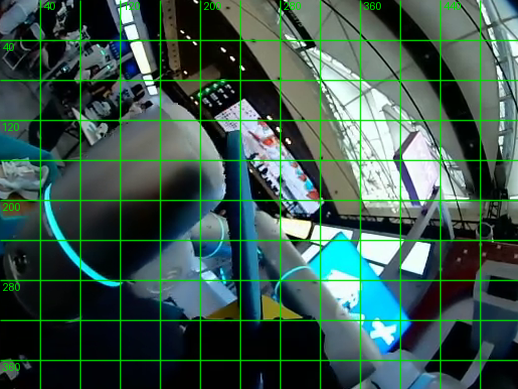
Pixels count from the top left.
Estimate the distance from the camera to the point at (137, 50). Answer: 5.00m.
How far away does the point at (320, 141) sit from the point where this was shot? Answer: 5.67m.
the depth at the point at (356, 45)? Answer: 3.37m.
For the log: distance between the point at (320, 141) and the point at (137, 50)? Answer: 6.67m.
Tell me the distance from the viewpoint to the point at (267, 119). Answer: 6.50m.
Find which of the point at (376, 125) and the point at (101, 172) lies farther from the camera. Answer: The point at (376, 125).
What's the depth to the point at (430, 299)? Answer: 1.60m.
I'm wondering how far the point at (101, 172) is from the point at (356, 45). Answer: 5.05m.
